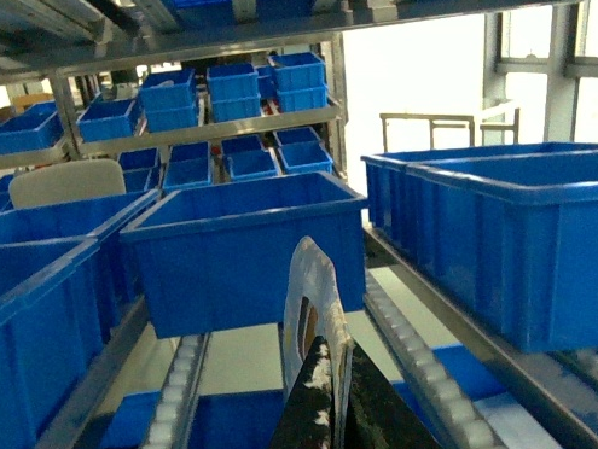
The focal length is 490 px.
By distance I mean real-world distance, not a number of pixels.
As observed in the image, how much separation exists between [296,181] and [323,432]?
1016mm

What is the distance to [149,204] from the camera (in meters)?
0.946

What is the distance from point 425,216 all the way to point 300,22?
45.7cm

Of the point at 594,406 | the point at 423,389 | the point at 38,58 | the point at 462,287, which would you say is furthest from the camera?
the point at 38,58

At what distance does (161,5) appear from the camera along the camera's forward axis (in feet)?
2.561

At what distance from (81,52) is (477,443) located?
914 millimetres

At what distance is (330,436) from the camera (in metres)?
0.070

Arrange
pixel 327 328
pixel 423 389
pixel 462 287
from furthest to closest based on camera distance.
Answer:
pixel 462 287 → pixel 423 389 → pixel 327 328

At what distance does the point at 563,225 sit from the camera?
445 millimetres

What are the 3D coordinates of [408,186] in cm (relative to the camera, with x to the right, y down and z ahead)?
(18.2, -6.3, 81.2)

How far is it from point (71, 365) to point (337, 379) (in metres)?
0.531

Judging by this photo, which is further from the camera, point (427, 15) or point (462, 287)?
point (427, 15)

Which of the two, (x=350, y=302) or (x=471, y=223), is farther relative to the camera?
(x=350, y=302)

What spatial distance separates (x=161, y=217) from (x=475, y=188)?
0.514 meters

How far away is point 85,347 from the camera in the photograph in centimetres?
56.7

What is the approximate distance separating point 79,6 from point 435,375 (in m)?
0.763

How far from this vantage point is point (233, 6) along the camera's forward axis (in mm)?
828

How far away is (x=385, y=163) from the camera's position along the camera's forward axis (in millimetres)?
899

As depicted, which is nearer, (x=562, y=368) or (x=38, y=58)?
(x=562, y=368)

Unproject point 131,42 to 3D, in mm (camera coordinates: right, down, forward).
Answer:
(-314, -341, 917)

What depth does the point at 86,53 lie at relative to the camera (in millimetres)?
918

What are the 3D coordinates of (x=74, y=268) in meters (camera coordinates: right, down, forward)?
(-0.246, 0.048, 0.527)

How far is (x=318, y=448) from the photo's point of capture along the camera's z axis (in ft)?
0.220
